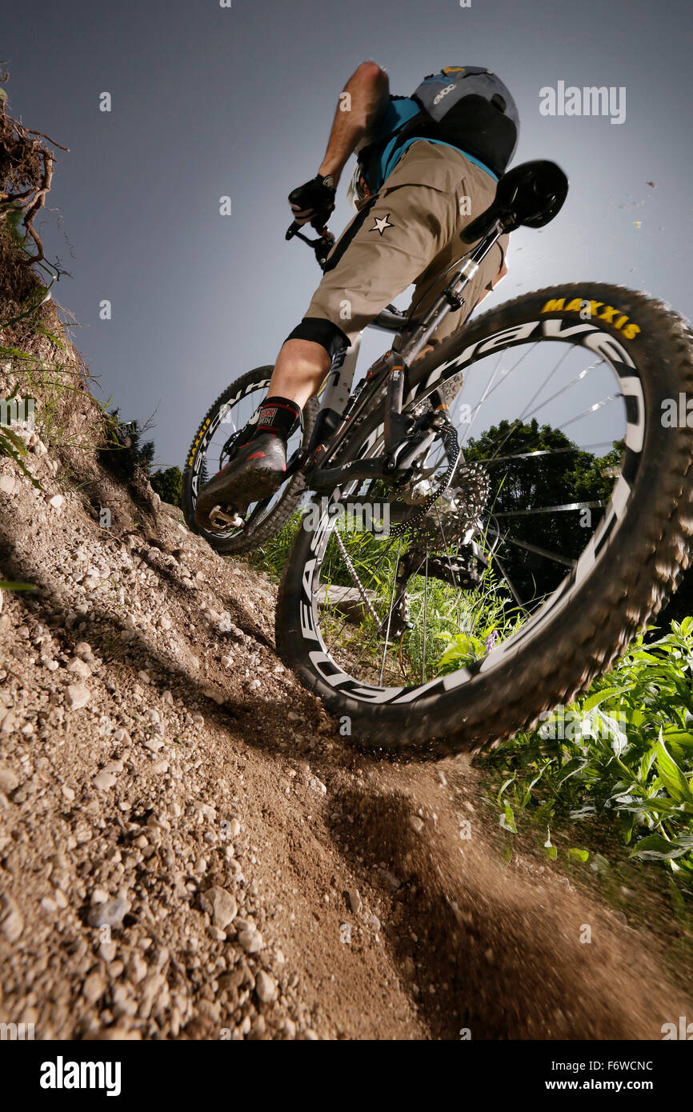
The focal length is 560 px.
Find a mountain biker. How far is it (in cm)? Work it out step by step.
Pixel: (378, 245)
Edges: (211, 528), (478, 68)
Size in pixels = √((478 - 211)² + (528 - 68)²) = 532 px
True size ≈ 115.2 cm
Distance from the camera = focal length · true size / size in pixels = 560 · 115.2 / 532 = 121.3 cm
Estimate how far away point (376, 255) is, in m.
1.161
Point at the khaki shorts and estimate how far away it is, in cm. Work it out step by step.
Pixel: (410, 242)
Edges: (334, 324), (476, 166)
Size in pixels = √((476 - 334)² + (324 - 166)²) = 212 px
True size ≈ 44.8 cm
Distance from the camera = focal length · true size / size in pixels = 560 · 44.8 / 212 = 118.3 cm
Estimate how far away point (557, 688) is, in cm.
78.5
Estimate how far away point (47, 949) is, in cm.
58.2
